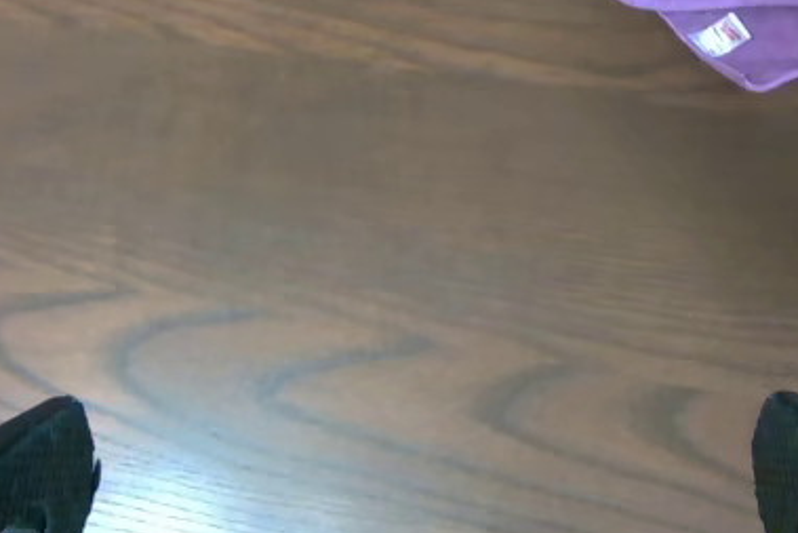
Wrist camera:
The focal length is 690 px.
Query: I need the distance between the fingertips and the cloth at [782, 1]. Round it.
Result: 0.44 meters
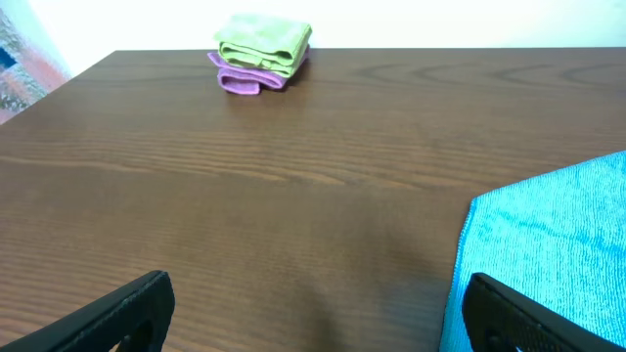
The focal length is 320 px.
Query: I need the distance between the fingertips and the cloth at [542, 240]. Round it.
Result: 0.25 meters
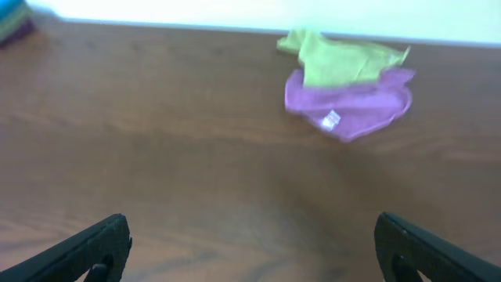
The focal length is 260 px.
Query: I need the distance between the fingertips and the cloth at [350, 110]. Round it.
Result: 0.39 meters
